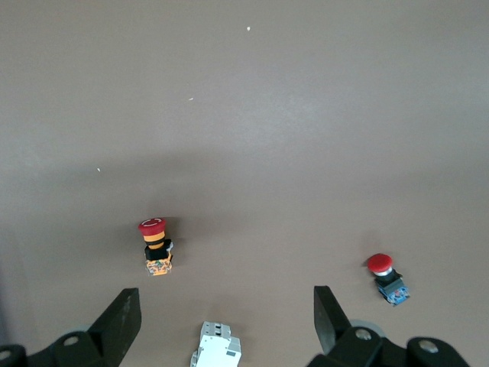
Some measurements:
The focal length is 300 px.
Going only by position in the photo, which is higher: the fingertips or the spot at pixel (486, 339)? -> the fingertips
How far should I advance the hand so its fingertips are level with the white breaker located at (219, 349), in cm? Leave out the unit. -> 25.7
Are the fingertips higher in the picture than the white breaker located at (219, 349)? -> yes
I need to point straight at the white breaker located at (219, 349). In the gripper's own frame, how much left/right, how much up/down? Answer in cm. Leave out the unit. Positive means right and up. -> [-2.7, -22.1]
